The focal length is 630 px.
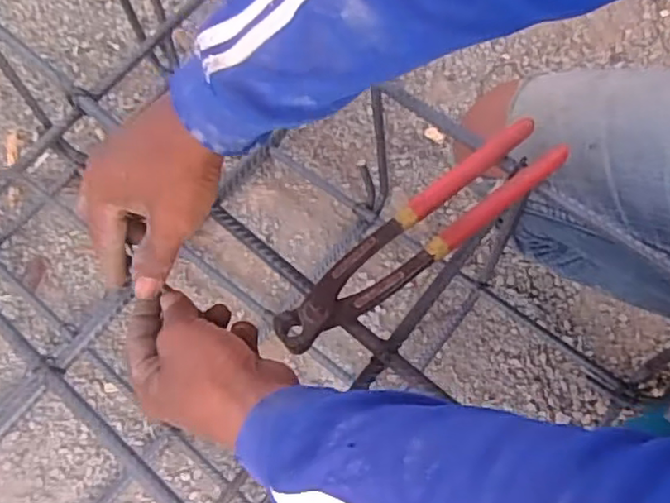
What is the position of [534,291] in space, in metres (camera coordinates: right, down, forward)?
(0.224, 0.045, 0.712)

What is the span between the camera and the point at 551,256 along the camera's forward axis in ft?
1.854

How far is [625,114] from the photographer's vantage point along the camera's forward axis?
0.479m

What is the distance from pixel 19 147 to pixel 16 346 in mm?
504

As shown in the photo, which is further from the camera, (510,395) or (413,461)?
(510,395)

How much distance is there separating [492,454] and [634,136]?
329 millimetres

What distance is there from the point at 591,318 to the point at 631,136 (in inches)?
11.21

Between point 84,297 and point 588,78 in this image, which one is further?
point 84,297

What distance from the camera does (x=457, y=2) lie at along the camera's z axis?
29.9 centimetres

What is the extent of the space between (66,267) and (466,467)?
0.642 meters

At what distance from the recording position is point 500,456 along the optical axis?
0.758 feet

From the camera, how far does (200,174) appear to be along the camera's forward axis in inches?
14.84

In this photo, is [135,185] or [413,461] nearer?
[413,461]

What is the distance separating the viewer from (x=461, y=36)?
32.3cm

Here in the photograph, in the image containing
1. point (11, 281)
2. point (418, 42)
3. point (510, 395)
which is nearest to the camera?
point (418, 42)

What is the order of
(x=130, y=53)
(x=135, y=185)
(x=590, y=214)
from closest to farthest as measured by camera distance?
(x=135, y=185)
(x=590, y=214)
(x=130, y=53)

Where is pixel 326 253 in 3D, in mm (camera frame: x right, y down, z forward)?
(-10, 2, 745)

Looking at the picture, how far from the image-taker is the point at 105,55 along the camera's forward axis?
888mm

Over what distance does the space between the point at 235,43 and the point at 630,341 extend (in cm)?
55.2

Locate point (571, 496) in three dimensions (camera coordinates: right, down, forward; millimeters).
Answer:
(78, 81, 208)

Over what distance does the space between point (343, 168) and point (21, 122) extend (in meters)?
0.440

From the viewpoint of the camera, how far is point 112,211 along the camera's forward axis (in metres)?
0.391

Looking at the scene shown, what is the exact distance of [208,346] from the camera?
0.356 m
